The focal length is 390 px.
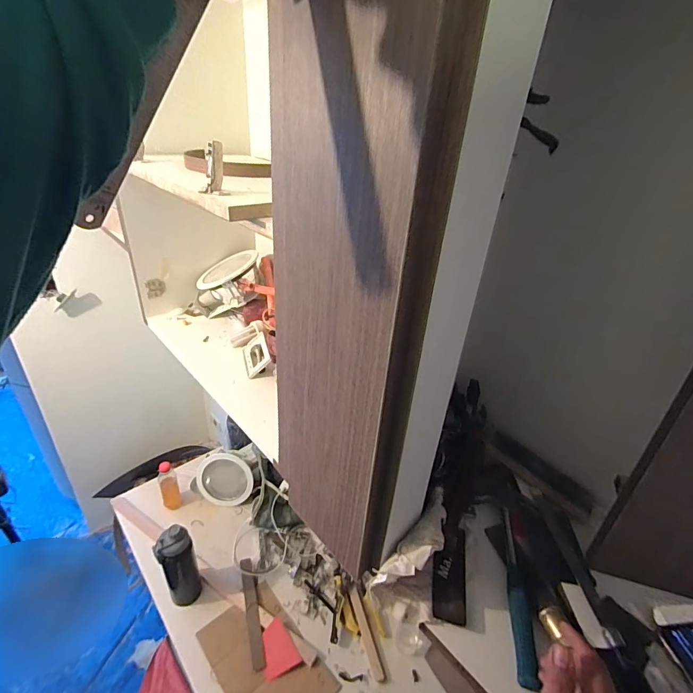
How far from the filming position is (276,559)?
3.779 feet

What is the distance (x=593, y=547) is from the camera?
552mm

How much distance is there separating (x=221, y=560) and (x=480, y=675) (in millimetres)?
929

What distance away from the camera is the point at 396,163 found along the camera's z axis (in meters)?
0.28

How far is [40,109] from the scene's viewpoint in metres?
0.18

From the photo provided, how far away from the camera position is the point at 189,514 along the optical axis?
1.29m

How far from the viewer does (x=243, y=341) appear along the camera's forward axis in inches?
38.20

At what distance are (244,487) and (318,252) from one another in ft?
3.73

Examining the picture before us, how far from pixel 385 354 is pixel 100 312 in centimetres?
171.3

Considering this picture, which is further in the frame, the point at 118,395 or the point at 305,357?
the point at 118,395

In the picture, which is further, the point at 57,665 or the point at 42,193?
the point at 57,665

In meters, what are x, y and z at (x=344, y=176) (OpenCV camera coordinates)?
(-0.002, -0.141, 0.320)

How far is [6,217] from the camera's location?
0.586 ft

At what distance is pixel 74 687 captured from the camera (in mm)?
1598

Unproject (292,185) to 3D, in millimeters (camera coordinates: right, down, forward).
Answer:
(-52, -155, 373)

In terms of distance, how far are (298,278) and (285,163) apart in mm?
112

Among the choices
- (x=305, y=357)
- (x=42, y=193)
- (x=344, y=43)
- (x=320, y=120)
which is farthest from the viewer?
(x=305, y=357)

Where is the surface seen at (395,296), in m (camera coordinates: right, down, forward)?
(0.040, -0.041, 0.316)

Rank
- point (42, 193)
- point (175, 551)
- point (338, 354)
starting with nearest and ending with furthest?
point (42, 193) → point (338, 354) → point (175, 551)

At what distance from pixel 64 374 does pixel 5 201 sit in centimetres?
188.2

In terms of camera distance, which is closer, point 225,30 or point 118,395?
point 225,30

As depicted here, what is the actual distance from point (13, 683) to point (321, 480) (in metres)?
2.12

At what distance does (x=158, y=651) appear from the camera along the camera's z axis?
168.8 cm
